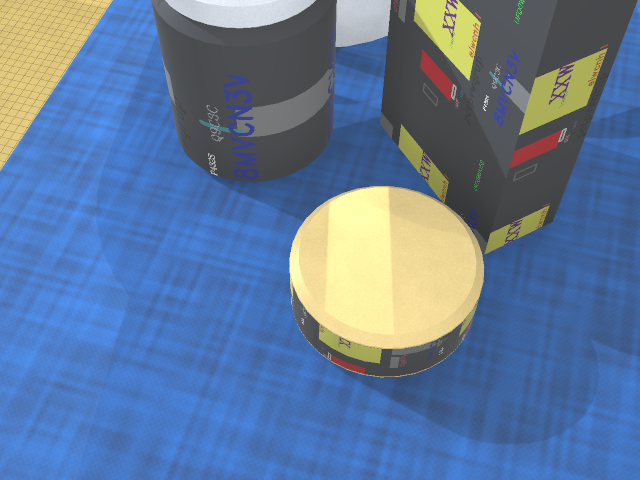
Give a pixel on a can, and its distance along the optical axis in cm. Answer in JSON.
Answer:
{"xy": [385, 280], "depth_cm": 36.3}

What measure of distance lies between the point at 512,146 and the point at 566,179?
0.058 metres

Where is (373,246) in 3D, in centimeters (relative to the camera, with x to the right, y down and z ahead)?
(2.3, 0.3, 37.3)

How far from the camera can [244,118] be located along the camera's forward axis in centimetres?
39.3

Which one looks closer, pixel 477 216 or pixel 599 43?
pixel 599 43

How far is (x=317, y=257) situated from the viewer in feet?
1.212

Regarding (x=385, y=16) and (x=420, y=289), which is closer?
(x=420, y=289)

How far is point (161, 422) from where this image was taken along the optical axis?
363 mm

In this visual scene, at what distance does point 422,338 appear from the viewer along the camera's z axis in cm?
35.0

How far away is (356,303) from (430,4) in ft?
0.430

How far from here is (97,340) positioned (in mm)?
385

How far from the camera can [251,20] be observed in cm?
35.1

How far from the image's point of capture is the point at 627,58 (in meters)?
0.493

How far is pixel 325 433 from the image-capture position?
0.360m

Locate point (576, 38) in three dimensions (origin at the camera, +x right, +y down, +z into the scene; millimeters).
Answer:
(93, -73, 311)

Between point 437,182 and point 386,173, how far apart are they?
0.029m

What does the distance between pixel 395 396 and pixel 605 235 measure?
138mm

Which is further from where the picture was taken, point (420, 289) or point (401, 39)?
point (401, 39)
